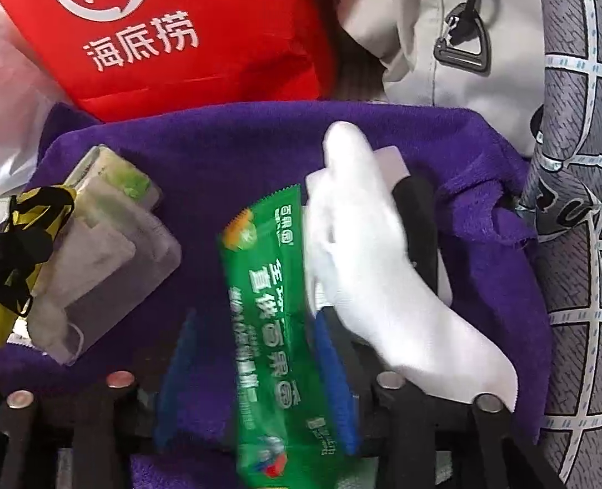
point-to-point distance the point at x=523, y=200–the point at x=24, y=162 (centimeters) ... 39
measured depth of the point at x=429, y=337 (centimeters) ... 9
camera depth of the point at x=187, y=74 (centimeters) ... 20
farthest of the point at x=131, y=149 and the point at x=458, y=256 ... point at x=131, y=149
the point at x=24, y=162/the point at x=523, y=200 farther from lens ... point at x=24, y=162
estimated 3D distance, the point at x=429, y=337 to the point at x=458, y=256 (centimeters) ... 6
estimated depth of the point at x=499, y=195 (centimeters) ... 14
